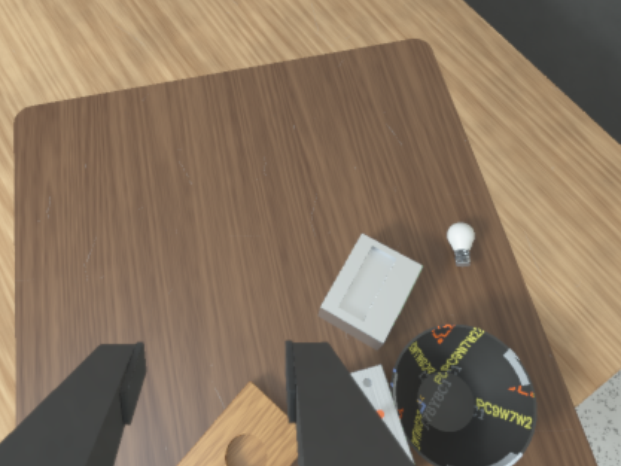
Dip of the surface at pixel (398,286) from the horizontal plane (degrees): 0
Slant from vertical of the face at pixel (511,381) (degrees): 29
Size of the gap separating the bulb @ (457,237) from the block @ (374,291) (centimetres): 3.3
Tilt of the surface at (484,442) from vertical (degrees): 32
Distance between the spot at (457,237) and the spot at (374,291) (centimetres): 8.6
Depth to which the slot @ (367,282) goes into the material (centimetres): 0.7
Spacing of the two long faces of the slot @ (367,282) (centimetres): 2.1
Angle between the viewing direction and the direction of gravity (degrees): 20
